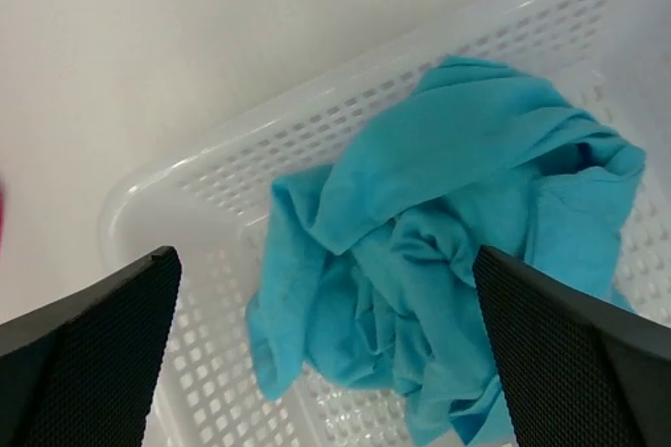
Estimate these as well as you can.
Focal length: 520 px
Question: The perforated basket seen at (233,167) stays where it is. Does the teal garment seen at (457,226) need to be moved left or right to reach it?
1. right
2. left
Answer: 2.

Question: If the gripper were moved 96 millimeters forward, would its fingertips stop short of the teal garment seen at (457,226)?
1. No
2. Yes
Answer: 1.

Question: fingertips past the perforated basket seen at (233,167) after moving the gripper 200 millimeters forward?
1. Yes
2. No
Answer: 1.

